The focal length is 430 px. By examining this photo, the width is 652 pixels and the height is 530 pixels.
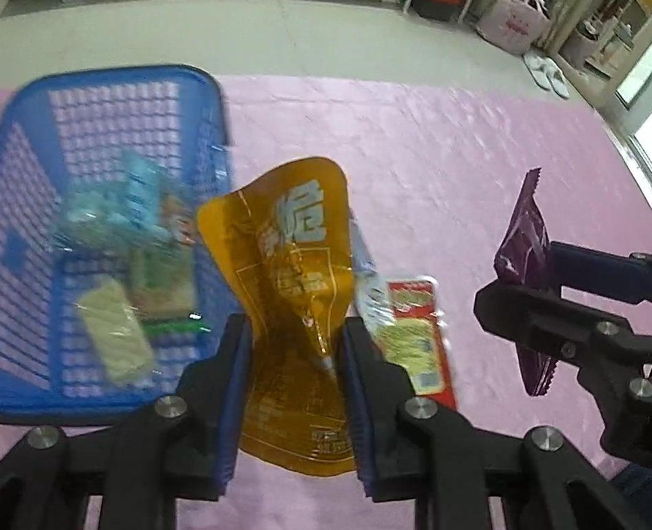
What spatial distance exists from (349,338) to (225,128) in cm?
21.4

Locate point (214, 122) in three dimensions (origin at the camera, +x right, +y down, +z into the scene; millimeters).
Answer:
(-77, -98, 275)

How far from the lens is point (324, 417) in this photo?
0.392 ft

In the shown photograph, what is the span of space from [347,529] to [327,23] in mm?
1494

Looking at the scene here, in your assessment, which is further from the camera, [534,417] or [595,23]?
[595,23]

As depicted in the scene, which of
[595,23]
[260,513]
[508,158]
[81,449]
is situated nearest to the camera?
[81,449]

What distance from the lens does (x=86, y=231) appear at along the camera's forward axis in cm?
30.4

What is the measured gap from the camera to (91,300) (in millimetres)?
295

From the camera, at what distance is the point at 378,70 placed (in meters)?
1.269

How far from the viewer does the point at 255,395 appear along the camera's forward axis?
0.125 metres

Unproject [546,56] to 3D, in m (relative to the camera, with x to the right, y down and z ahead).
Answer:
(1.087, -0.956, 1.656)

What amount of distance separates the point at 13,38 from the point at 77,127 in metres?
1.234

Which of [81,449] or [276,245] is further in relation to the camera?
[276,245]

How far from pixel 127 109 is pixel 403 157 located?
12.26 inches

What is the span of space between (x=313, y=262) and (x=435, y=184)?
0.392m

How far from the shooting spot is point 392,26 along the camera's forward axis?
1.441m

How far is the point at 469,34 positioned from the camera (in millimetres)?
1585

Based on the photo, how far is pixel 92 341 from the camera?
285 mm

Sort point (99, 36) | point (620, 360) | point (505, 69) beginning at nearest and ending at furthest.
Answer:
point (620, 360), point (99, 36), point (505, 69)

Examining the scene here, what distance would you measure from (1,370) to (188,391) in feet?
0.684

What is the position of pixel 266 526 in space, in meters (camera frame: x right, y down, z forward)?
(-0.039, 0.193, 0.266)

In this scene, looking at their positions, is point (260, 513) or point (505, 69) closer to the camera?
point (260, 513)

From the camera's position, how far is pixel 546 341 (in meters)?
0.116
